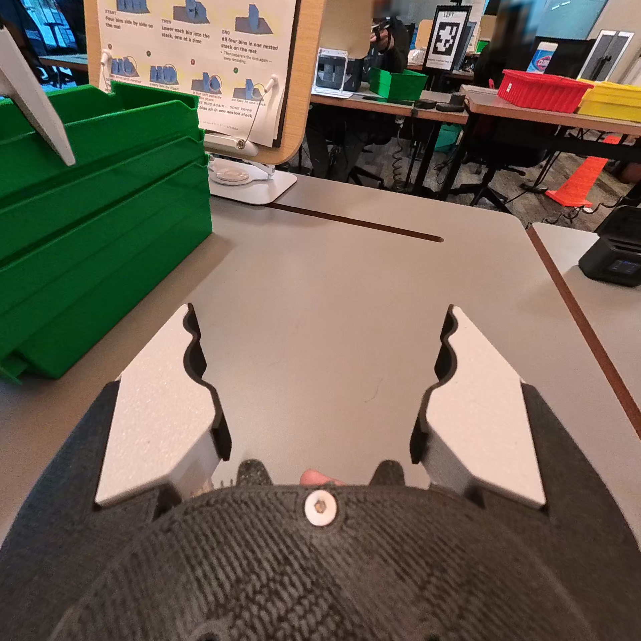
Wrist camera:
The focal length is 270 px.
Operator: which one closer to camera, the spot at pixel <605, 237> or the spot at pixel <544, 342>?
Robot: The spot at pixel <544, 342>
Operator: is the camera less than 14 cm away from the spot at pixel <605, 350>
Reply YES or NO.
Robot: NO
Operator: i need the depth for the spot at pixel <365, 180>
Robot: 239.1 cm
Operator: Between the spot at pixel <10, 373> and the spot at pixel <436, 84>, how much farther out is the latter?
Robot: 181.6 cm
Operator: Determine the distance from the spot at pixel <605, 350> to the spot at pixel <365, 180>.
Robot: 244.5 cm
Operator: What distance is there between the spot at pixel <84, 380> and the spot at pixel <605, 237>?
Robot: 67.2 cm
